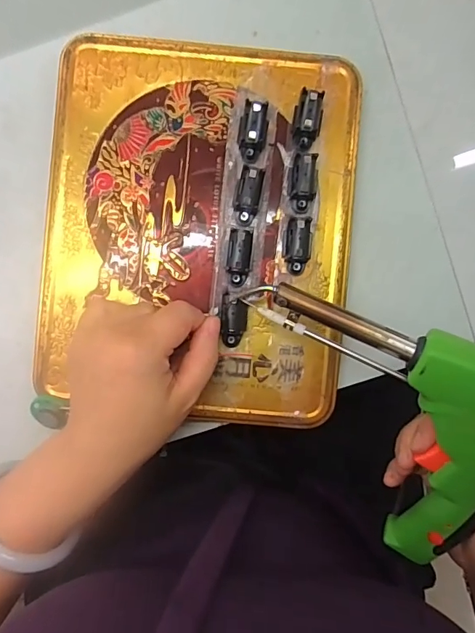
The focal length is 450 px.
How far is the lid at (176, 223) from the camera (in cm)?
28.2
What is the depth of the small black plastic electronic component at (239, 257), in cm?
28.1
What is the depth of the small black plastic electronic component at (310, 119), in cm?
28.1
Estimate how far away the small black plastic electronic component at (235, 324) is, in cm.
28.4
